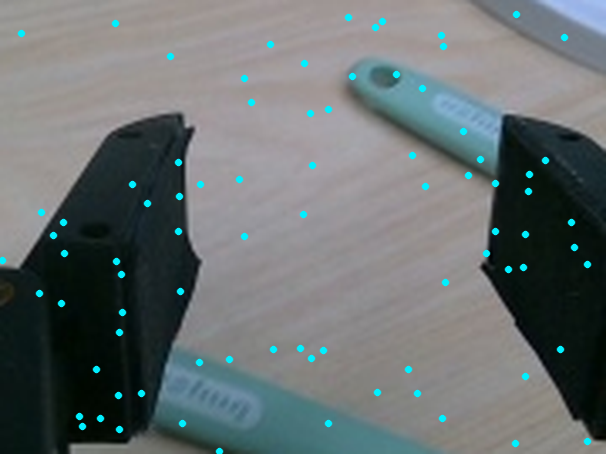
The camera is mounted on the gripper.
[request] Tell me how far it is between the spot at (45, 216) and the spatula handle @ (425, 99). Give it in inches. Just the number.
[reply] 3.7
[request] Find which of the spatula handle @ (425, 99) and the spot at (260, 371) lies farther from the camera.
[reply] spatula handle @ (425, 99)
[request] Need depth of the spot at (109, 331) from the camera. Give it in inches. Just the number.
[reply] 3.1
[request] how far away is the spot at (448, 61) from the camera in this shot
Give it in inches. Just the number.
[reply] 7.9
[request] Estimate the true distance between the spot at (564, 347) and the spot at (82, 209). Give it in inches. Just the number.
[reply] 2.4
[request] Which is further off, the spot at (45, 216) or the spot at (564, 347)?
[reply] spot at (45, 216)
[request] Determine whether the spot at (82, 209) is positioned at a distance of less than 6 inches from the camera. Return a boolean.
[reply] true
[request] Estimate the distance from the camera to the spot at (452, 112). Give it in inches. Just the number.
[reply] 7.1
